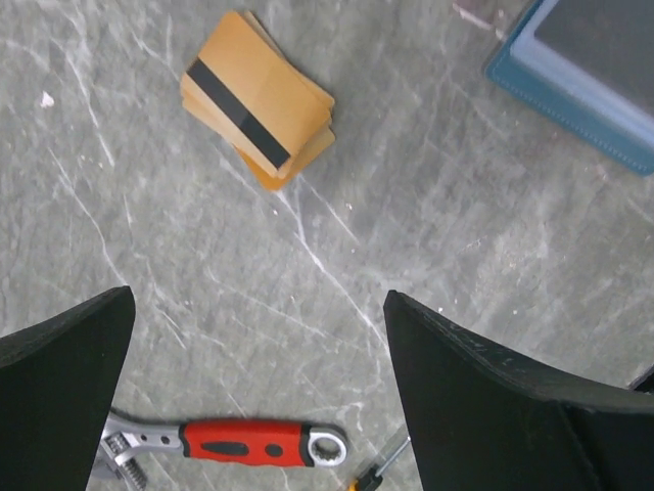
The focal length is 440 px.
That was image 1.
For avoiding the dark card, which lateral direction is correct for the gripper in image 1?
left

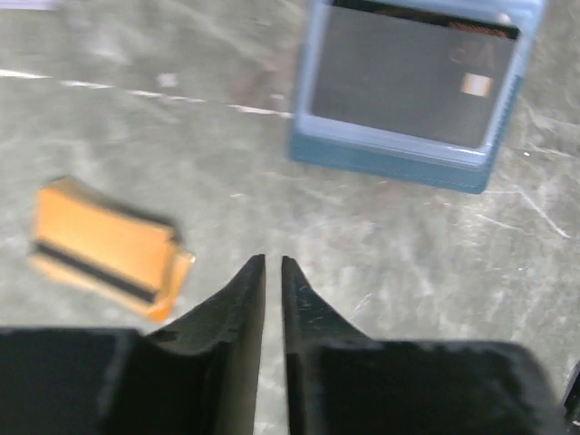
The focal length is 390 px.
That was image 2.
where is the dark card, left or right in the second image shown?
right

